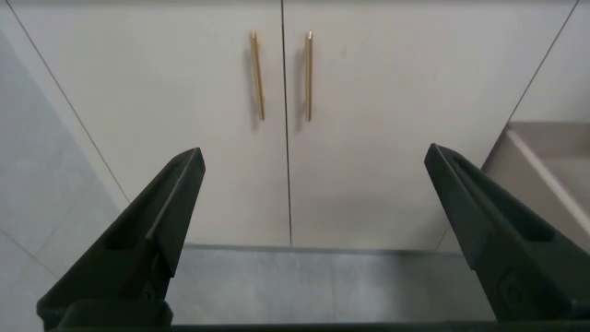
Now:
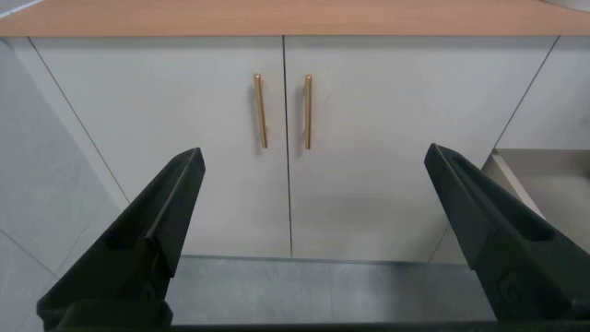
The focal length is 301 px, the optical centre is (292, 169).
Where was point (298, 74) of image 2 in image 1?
[297, 33]
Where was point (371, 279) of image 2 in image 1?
[375, 271]
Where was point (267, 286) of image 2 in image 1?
[265, 277]
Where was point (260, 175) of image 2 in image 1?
[257, 154]
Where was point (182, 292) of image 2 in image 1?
[175, 284]
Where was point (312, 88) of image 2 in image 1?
[313, 51]
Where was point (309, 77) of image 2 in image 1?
[309, 38]
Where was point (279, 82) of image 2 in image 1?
[277, 44]
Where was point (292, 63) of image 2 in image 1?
[291, 21]
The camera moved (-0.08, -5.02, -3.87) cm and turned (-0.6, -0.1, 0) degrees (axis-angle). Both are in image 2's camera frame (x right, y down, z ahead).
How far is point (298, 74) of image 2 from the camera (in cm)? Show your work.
Same point in image 1: (297, 33)
Lens distortion: small
Corrected for the turn = (297, 33) rotated by (0.6, 0.1, 0) degrees = (298, 29)
Disparity in y = 29 - 74 = -45 px
Pixels from centre = 29 - 169 = -140 px
Depth = (focal length * move down - pixels from centre * move ahead) / disparity = (301 * (-5.02) - (-140) * (-3.87)) / (-45) = (-1511.02 - 541.8) / (-45) = -2052.82 / (-45) = 45.6 cm
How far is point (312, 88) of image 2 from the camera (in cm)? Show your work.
Same point in image 1: (313, 51)
Lens distortion: small
Corrected for the turn = (313, 51) rotated by (0.6, 0.1, 0) degrees = (314, 47)
Disparity in y = 47 - 88 = -41 px
Pixels from centre = 47 - 169 = -122 px
Depth = (focal length * move down - pixels from centre * move ahead) / disparity = (301 * (-5.02) - (-122) * (-3.87)) / (-41) = (-1511.02 - 472.14) / (-41) = -1983.16 / (-41) = 48.4 cm
